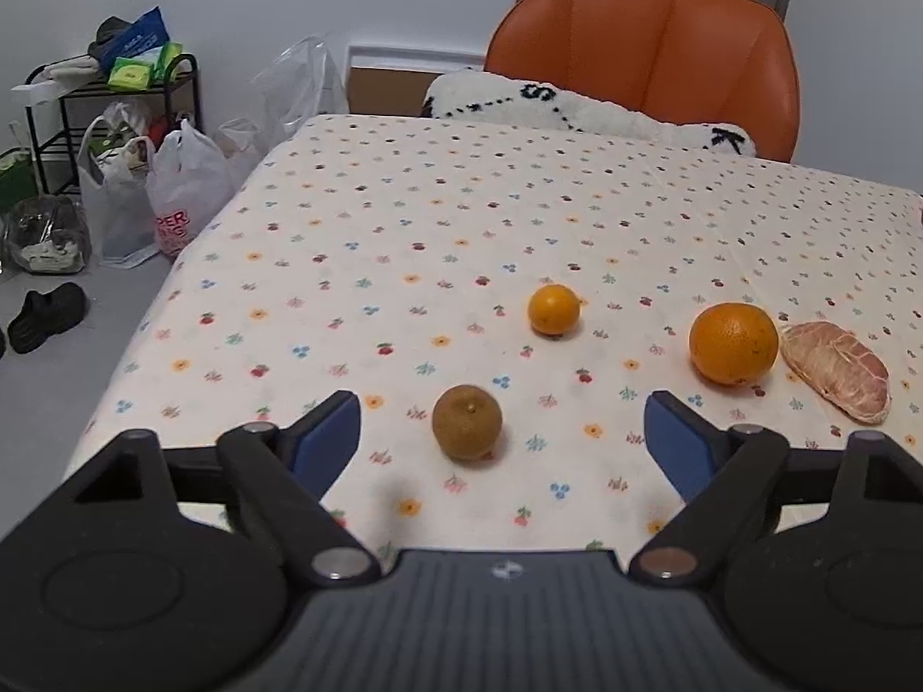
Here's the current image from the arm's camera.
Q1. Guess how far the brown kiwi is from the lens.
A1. 190 mm

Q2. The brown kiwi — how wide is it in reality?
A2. 26 mm

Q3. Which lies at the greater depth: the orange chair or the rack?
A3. the rack

